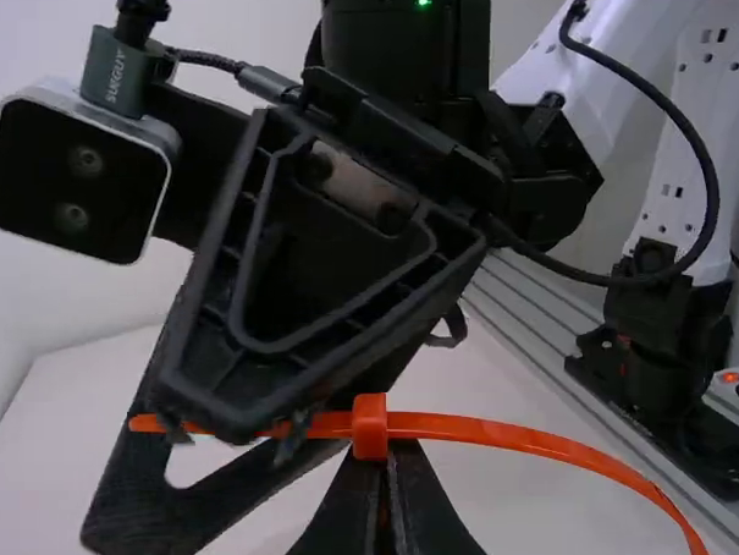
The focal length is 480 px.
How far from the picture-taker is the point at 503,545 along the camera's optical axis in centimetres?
39.1

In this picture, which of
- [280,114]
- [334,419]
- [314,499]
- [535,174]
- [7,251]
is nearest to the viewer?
[334,419]

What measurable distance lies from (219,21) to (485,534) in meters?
0.753

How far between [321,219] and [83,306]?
2.772 feet

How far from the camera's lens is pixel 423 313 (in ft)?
0.352

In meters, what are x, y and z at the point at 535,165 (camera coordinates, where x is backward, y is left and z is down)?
(-0.212, -0.075, -0.050)

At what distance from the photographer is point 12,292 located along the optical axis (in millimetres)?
774

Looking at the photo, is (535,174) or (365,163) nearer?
(365,163)

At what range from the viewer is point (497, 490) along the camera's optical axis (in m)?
0.440

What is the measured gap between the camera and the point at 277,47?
751 mm

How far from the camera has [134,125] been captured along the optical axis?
0.437ft

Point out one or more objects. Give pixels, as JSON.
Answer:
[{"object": "cable tie", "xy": [530, 440]}]

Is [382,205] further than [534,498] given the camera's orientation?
No

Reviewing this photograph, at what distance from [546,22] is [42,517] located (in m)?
1.029

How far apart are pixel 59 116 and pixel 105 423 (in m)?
0.604

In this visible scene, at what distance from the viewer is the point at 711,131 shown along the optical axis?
32.6 centimetres

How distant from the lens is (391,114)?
13.4 cm

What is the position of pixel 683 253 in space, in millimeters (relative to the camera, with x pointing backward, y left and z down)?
(-348, -235, -18)
